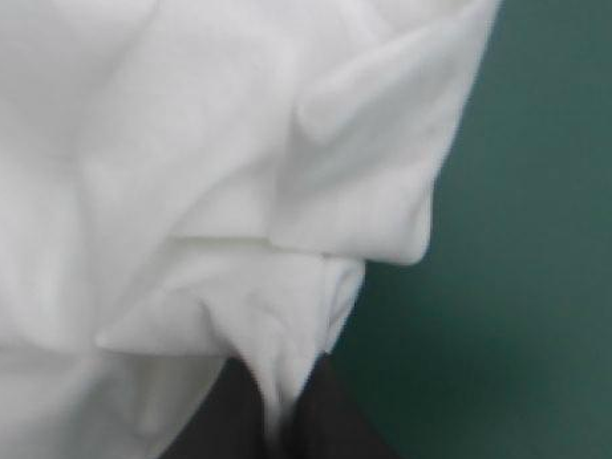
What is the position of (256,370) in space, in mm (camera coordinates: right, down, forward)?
(-8, 23, 106)

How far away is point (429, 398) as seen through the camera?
0.166 metres

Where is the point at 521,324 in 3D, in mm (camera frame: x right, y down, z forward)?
(52, 23, 163)

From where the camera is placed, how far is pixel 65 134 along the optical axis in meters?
0.161

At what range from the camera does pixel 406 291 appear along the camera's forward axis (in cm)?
16.4

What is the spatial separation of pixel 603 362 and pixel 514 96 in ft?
0.221

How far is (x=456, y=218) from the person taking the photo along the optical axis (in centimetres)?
16.2

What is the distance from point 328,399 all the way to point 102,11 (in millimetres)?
109

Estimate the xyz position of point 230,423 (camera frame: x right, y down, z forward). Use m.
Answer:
(-0.010, 0.027, 0.090)

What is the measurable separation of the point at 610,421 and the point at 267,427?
101 mm

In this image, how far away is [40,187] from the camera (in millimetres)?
161

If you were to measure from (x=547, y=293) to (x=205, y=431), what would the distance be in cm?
10.4

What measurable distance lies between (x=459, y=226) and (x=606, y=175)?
0.035 metres

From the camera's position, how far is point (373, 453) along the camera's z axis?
0.085 metres

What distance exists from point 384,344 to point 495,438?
35mm

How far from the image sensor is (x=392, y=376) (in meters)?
0.166

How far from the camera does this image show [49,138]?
0.162m

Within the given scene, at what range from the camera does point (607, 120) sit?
0.156 metres
